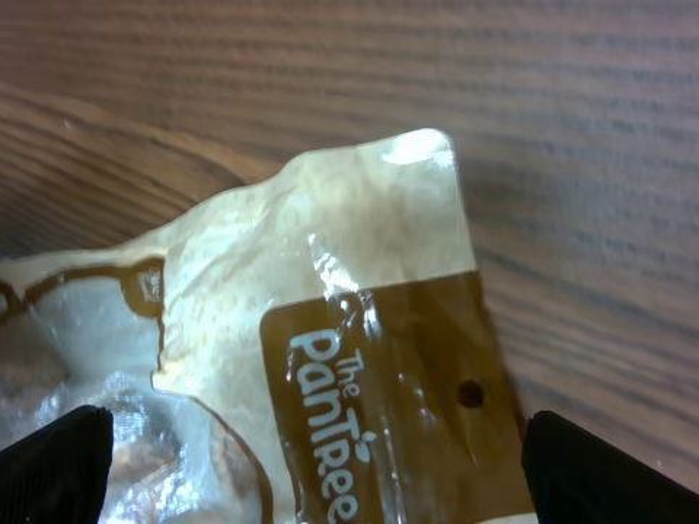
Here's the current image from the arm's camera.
1. how far away is pixel (47, 74) from the camera in this shot
Use centimeters.
Maybe 18.3 cm.
2. please estimate depth for pixel (658, 137)
Use centimeters.
I'd say 12.7 cm.
3. What's the length of the vector from pixel (658, 137) to pixel (420, 467) in centimeters?
About 11.1 cm, straight-line.
4. What's the spatial distance between pixel (567, 495) and pixel (424, 69) in centimeters?
My estimate is 11.6 cm.
5. Estimate the distance between the camera and pixel (424, 69). Use centimeters.
It's roughly 14.3 cm from the lens.
